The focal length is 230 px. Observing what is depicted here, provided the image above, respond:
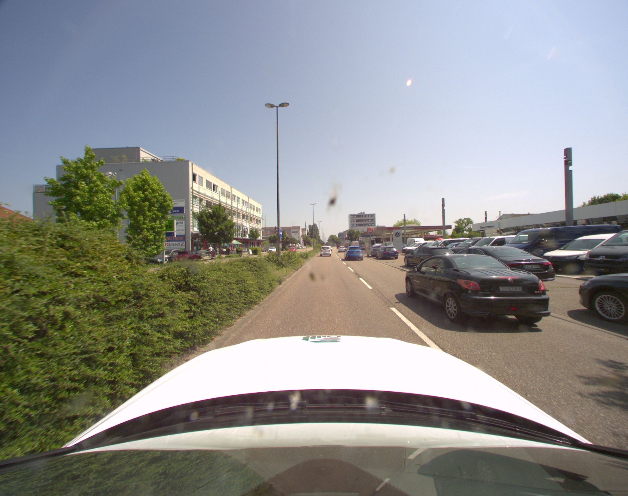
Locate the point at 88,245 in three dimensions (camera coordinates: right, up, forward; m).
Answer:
(-2.23, 0.01, 2.27)

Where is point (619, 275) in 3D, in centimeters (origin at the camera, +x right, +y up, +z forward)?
(588, -54, 459)

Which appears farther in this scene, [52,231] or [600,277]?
[600,277]

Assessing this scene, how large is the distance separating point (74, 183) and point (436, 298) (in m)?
19.4

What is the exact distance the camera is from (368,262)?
23490mm

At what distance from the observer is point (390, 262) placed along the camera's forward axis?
2180 centimetres

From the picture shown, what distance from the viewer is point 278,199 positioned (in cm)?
1440

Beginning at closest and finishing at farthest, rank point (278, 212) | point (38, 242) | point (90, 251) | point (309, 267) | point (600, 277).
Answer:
point (38, 242) → point (90, 251) → point (600, 277) → point (278, 212) → point (309, 267)

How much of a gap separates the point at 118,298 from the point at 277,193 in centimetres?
1266

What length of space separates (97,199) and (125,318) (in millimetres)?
16191

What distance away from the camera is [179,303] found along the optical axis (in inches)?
119

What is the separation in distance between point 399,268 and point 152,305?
52.1 feet

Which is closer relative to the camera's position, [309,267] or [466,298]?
[466,298]

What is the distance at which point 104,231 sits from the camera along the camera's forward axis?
9.13 ft

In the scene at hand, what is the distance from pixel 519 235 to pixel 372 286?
12.1m

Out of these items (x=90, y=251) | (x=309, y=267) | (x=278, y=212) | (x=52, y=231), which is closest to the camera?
(x=52, y=231)

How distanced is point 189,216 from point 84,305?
37.2 meters

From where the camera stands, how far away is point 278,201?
565 inches

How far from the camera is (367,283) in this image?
1001cm

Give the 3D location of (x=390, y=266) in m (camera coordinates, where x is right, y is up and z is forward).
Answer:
(5.66, -1.54, 18.55)

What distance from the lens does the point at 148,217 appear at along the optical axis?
717 inches

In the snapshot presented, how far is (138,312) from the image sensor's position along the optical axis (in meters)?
2.42

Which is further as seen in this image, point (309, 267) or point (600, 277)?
point (309, 267)
